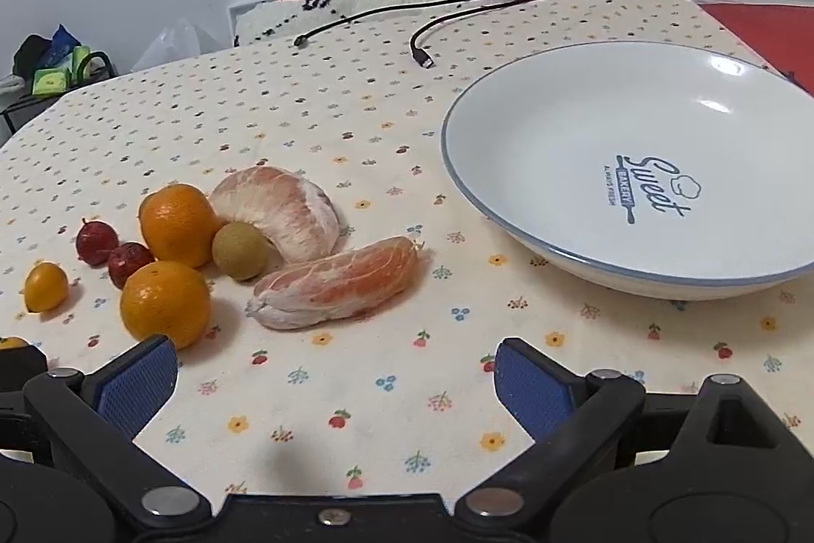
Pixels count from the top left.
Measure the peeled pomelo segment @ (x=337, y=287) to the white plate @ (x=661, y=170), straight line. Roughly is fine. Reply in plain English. About 0.17 meters, straight-line.
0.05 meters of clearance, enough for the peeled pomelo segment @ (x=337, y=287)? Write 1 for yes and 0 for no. 1
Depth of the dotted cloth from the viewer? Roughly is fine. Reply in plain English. Somewhere near 0.18 meters.
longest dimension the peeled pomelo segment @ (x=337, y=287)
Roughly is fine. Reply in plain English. Estimated 0.07 meters.
